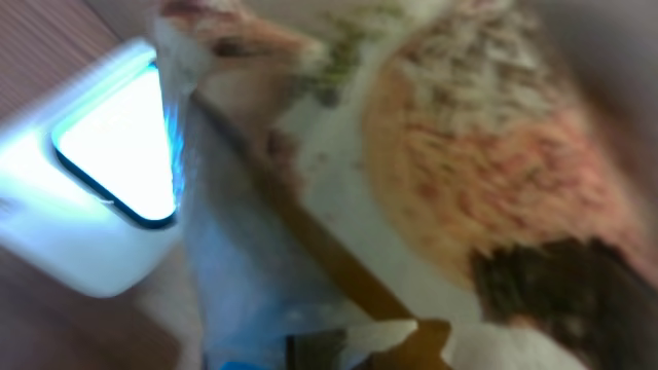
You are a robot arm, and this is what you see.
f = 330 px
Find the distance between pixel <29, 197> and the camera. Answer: approx. 0.15 m
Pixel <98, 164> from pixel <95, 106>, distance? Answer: approx. 0.03 m
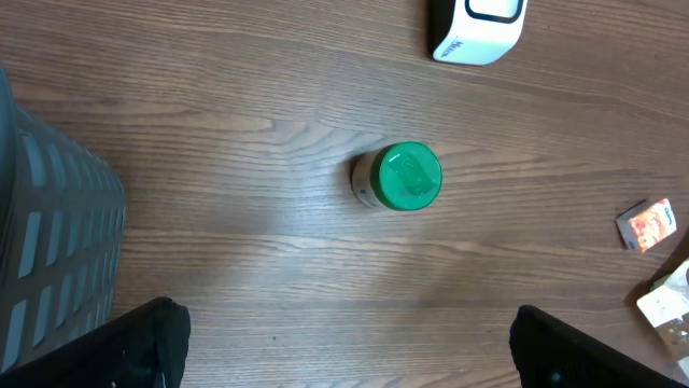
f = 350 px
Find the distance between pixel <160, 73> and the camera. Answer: approx. 0.35 m
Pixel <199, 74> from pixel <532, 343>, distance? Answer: approx. 0.37 m
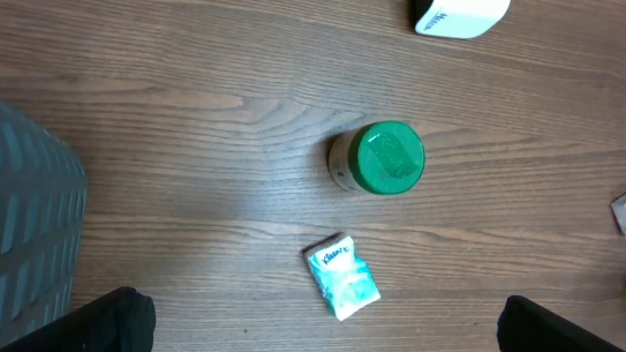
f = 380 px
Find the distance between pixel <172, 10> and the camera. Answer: approx. 0.36 m
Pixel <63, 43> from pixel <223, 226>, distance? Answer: approx. 0.22 m
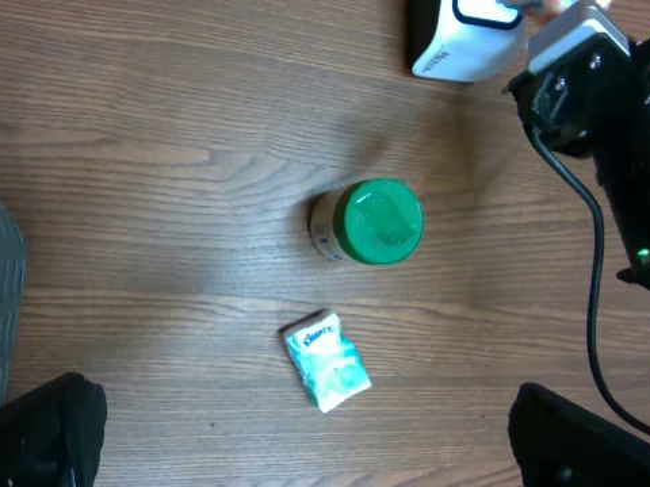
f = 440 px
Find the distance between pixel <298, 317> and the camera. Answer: approx. 0.39 m
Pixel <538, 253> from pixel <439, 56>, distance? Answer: approx. 0.23 m
